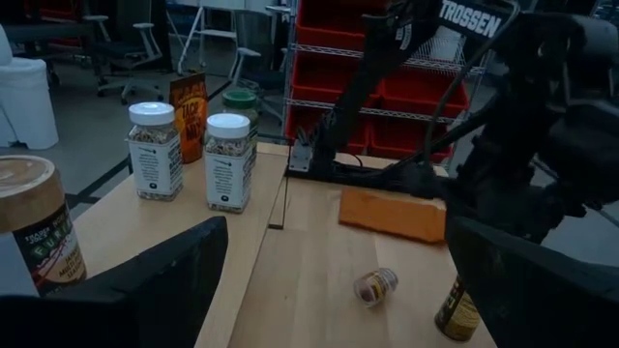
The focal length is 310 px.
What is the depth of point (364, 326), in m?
0.41
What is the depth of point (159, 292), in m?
0.07
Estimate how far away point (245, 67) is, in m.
3.17
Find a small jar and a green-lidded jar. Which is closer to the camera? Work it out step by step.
Small jar: pixel (153, 138), depth ~ 32.8 cm
Green-lidded jar: pixel (239, 100), depth ~ 39.6 cm
Comparison: 32.8 < 39.6
Closer: small jar
